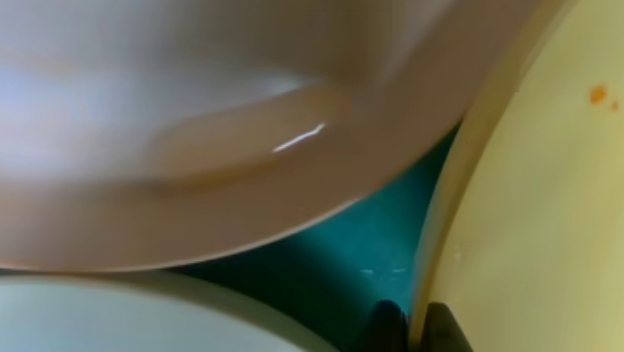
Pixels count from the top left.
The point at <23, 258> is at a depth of 13.8 cm.
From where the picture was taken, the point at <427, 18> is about 11.6 cm away.
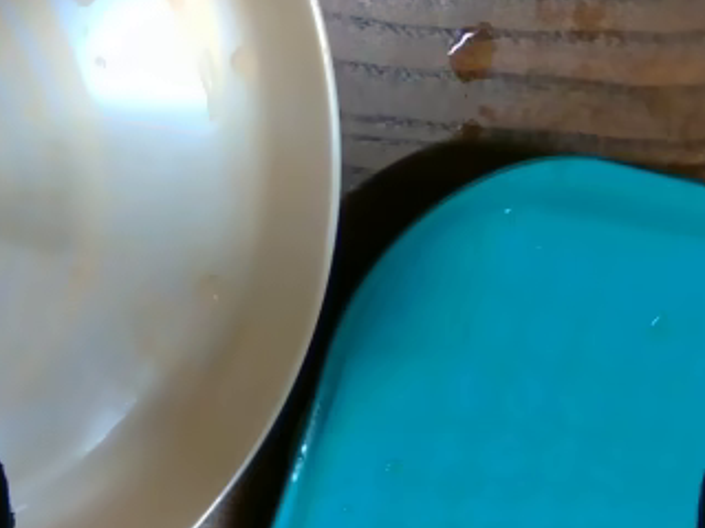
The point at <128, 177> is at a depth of 13.1 cm.
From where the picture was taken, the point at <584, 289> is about 17.5 cm away.
